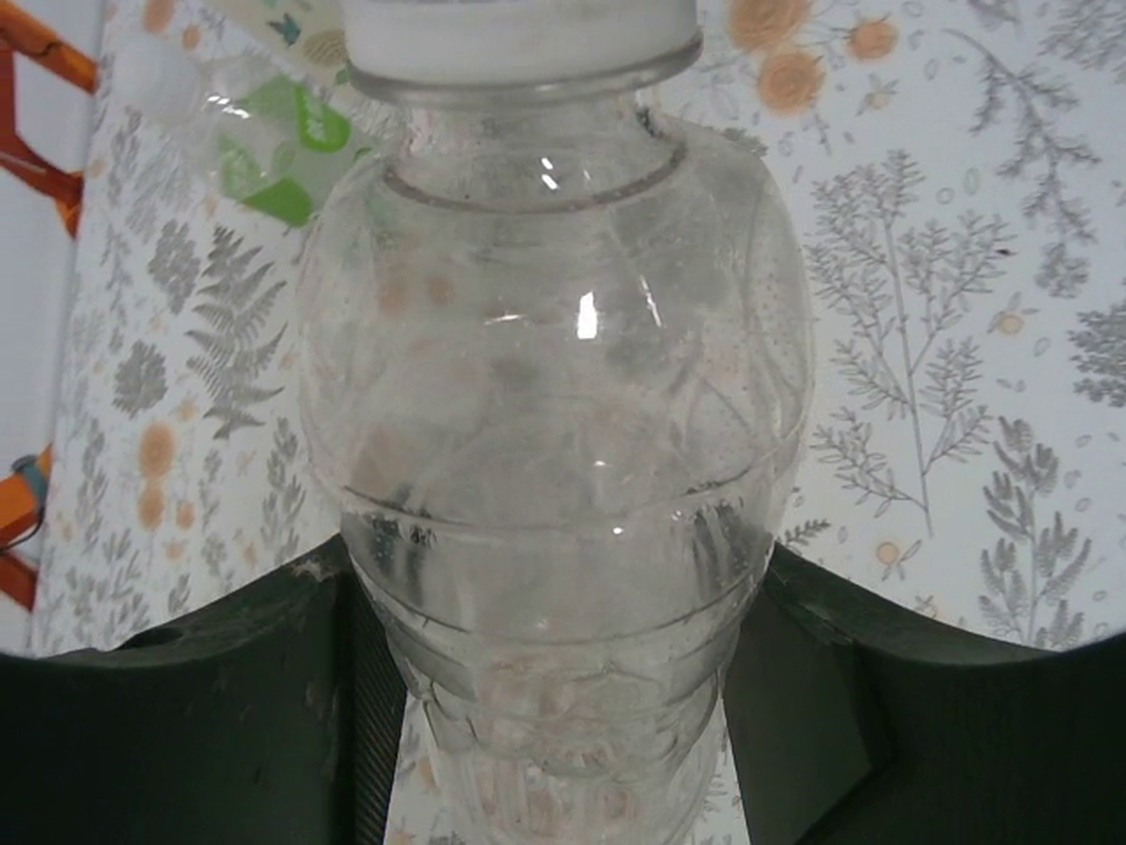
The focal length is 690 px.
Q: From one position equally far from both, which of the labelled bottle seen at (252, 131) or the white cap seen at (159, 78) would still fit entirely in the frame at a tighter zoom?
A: the white cap
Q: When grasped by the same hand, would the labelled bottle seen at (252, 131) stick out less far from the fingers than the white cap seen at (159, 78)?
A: no
